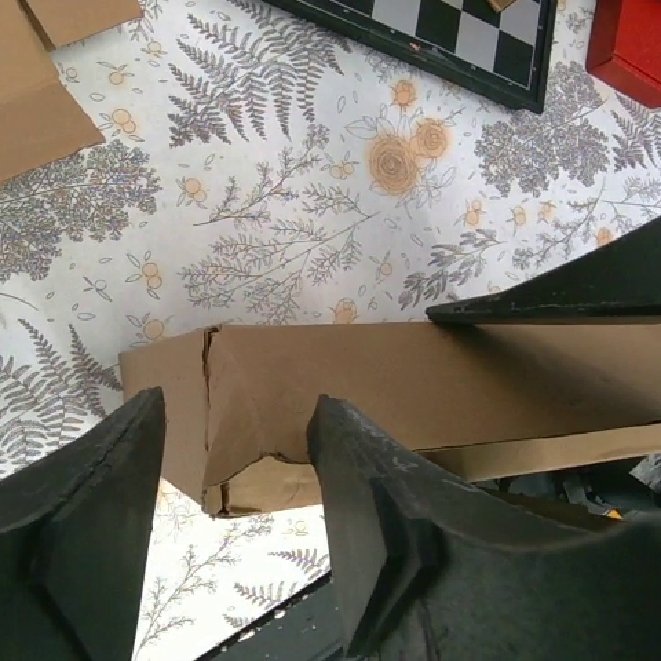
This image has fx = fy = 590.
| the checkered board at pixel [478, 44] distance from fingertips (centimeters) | 40.8 |
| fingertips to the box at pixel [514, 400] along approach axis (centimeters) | 2.3 |
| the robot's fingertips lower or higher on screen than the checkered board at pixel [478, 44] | lower |
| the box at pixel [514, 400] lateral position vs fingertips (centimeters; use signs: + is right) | 8.6 |
